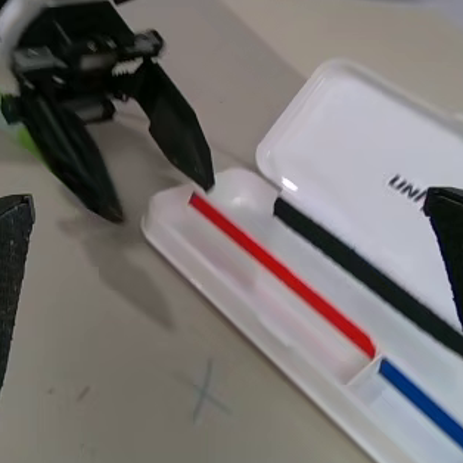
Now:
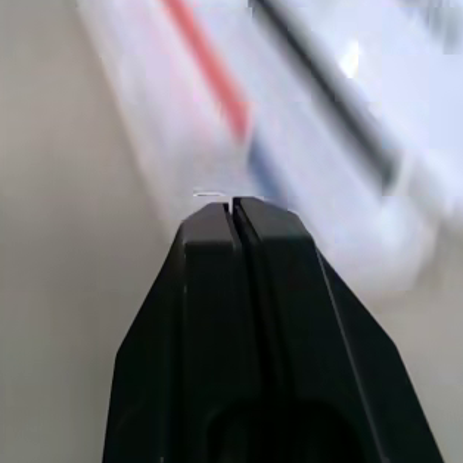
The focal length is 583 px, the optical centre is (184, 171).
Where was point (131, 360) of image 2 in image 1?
on the gripper
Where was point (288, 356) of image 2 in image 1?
on the gripper
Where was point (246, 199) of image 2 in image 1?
on the gripper
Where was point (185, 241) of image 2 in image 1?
on the gripper
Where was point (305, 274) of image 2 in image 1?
on the gripper
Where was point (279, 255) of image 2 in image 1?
on the gripper
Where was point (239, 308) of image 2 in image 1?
on the gripper
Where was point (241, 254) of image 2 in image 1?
on the gripper
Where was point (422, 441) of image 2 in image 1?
on the gripper
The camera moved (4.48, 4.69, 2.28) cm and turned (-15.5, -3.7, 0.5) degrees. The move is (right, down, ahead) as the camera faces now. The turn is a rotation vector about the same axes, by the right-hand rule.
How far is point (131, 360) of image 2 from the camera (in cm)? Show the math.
Match in image 1: it moves with the camera, so can't triangulate
Depth by eye ≈ 6.2 cm
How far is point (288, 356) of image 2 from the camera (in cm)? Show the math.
Match in image 1: it moves with the camera, so can't triangulate
Depth by eye ≈ 6.1 cm
